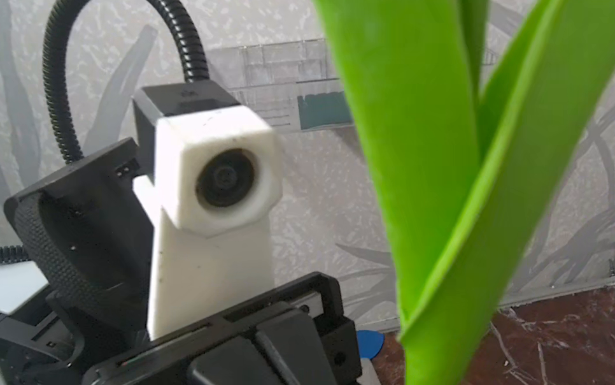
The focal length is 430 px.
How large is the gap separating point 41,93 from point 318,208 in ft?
1.26

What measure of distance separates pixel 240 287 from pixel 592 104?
0.465 feet

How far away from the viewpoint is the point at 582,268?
2.402ft

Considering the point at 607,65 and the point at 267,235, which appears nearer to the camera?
the point at 607,65

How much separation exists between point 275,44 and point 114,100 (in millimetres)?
220

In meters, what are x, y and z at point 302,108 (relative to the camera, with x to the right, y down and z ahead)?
(-0.004, -0.106, 0.596)

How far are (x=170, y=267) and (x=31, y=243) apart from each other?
97 millimetres

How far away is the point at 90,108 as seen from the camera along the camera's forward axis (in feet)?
1.94

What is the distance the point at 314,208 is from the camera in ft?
2.17

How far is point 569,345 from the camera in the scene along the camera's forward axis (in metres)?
0.56

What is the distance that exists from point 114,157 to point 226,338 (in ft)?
0.35

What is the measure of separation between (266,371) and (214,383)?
0.02 metres

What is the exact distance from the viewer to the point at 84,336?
23.3cm

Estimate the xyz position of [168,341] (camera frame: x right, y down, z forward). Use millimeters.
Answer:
(-49, 51, 160)

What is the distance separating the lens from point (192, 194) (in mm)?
129

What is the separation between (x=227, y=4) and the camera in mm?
546

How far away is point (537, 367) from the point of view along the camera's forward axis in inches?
21.41

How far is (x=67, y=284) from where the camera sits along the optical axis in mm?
210

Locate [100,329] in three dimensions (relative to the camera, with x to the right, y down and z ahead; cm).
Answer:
(-10.8, 6.8, 23.7)
